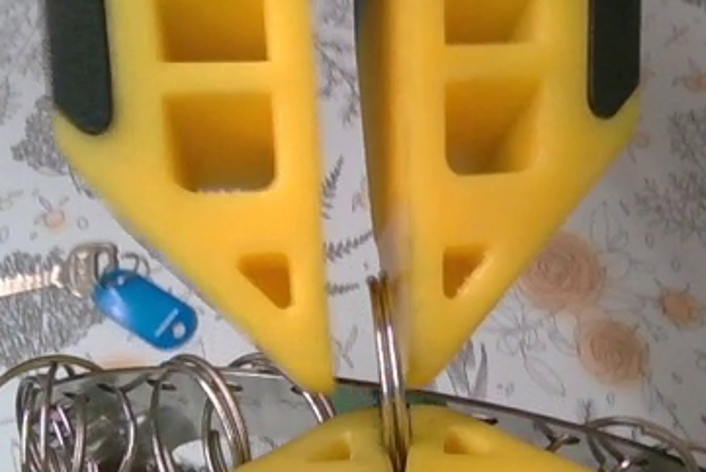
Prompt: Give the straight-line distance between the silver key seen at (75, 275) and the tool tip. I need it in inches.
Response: 10.9

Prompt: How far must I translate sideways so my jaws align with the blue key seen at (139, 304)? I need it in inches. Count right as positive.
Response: -4.1

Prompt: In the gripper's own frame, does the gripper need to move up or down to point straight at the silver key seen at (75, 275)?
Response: down

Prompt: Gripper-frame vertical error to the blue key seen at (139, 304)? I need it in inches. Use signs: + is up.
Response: -4.7

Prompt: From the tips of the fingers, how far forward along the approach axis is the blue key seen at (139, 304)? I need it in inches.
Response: 7.7

